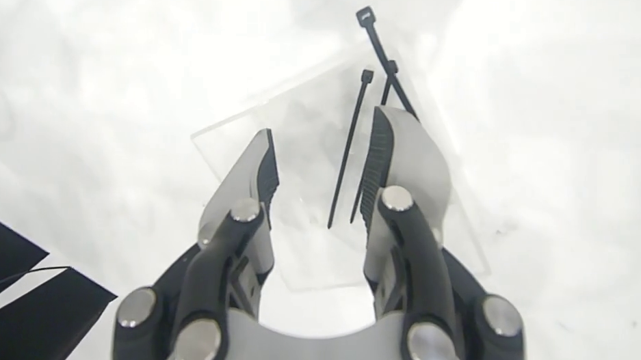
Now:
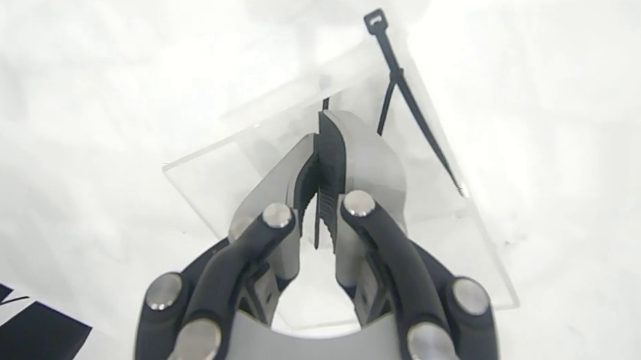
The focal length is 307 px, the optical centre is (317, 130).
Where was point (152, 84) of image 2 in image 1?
[187, 66]
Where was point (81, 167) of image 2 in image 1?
[119, 138]
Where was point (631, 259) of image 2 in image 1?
[613, 254]
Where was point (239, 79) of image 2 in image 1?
[261, 65]
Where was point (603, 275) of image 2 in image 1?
[587, 269]
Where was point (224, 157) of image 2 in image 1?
[243, 135]
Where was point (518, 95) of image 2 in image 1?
[506, 90]
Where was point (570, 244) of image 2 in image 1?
[554, 236]
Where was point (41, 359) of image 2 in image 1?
[59, 328]
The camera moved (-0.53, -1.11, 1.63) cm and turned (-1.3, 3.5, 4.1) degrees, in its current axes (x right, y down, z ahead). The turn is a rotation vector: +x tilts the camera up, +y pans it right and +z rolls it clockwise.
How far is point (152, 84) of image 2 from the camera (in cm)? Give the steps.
Same point in image 1: (187, 66)
Lens distortion: small
Without the rotation = (187, 66) rotated by (1.3, -3.5, -4.1) degrees = (159, 67)
Parallax in y = 67 - 84 = -17 px
Pixels from centre = 67 - 130 = -63 px
Depth = (focal length × move down - pixels from centre × move ahead) / parallax = (307 × (-1.11) - (-63) × 1.63) / (-17) = (-340.77 - (-102.69)) / (-17) = -238.08 / (-17) = 14.0 cm
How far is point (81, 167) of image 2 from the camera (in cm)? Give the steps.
Same point in image 1: (119, 138)
Lens distortion: small
Without the rotation = (119, 138) rotated by (1.3, -3.5, -4.1) degrees = (92, 147)
Parallax in y = 147 - 167 = -20 px
Pixels from centre = 147 - 130 = 17 px
Depth = (focal length × move down - pixels from centre × move ahead) / parallax = (307 × (-1.11) - 17 × 1.63) / (-20) = (-340.77 - 27.71) / (-20) = -368.48 / (-20) = 18.4 cm
